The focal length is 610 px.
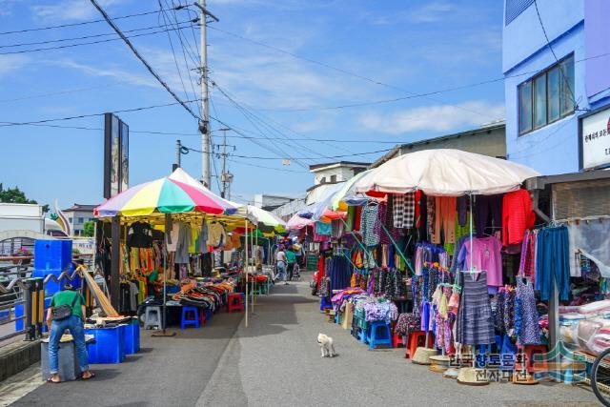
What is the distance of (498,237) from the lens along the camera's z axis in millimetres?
10344

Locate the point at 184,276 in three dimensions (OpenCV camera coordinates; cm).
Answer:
(-407, 248, 2069)

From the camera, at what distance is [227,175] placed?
64750 millimetres

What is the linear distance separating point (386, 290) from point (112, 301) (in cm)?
692

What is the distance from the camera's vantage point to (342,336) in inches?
537

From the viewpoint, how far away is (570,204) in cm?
913

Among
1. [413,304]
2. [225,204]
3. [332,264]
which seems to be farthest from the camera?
[332,264]

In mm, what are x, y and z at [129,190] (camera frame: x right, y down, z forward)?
(-4101, -311, 14305)

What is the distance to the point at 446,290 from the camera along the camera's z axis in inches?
396

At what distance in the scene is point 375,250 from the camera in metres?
14.2

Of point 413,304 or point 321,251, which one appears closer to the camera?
point 413,304

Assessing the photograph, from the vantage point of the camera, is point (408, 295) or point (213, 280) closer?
point (408, 295)

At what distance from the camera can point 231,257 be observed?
41.2m

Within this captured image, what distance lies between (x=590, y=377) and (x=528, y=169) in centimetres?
409

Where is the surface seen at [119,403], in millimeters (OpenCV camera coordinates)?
(-2357, 2544, 7797)

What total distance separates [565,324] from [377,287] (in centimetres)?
441

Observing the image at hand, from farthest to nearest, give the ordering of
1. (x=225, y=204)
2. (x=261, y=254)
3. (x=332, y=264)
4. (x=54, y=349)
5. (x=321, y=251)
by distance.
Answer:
(x=261, y=254), (x=321, y=251), (x=332, y=264), (x=225, y=204), (x=54, y=349)

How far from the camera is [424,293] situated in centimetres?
1083

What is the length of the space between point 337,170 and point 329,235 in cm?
3485

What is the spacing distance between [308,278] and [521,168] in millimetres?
29007

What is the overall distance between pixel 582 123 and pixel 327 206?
6.02m

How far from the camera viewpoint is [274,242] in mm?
43281

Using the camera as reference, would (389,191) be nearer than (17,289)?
Yes
